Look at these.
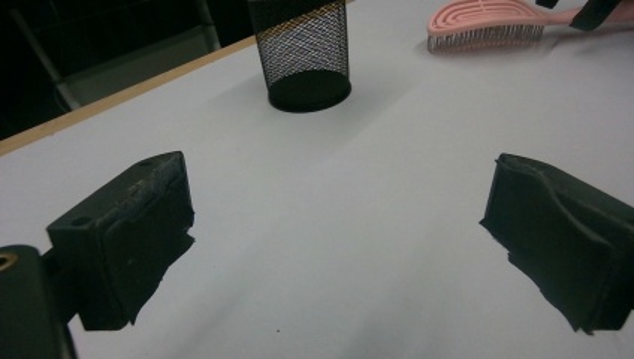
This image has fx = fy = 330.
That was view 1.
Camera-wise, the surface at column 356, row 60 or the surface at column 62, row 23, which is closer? The surface at column 356, row 60, I think.
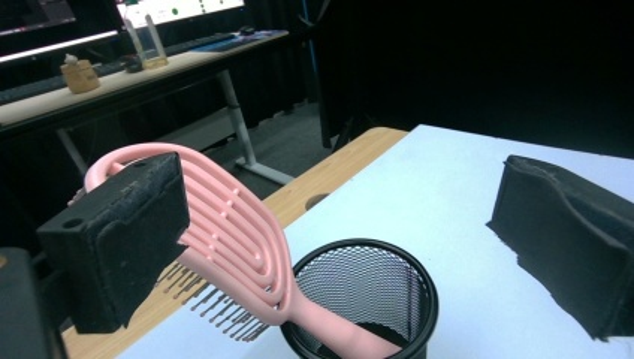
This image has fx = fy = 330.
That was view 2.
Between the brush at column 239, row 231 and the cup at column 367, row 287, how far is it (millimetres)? About 117mm apart.
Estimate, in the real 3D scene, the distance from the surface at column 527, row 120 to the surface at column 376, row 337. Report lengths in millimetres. Approximately 1150mm.
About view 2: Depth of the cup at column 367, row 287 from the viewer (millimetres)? Depth: 239mm.
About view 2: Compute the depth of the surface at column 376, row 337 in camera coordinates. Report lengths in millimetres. Estimated at 201mm.
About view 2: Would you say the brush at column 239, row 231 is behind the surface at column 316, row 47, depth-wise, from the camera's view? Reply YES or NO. NO
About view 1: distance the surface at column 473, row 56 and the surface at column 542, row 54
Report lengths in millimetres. Close to 66mm.
